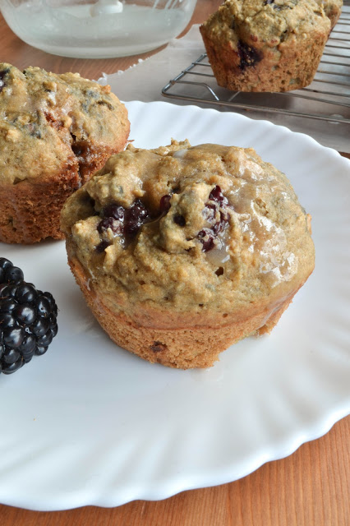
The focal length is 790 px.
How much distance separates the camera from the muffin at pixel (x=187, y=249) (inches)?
Its depth is about 9.0 in.
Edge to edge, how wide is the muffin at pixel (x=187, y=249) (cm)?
Around 7.3 cm, I'd say.
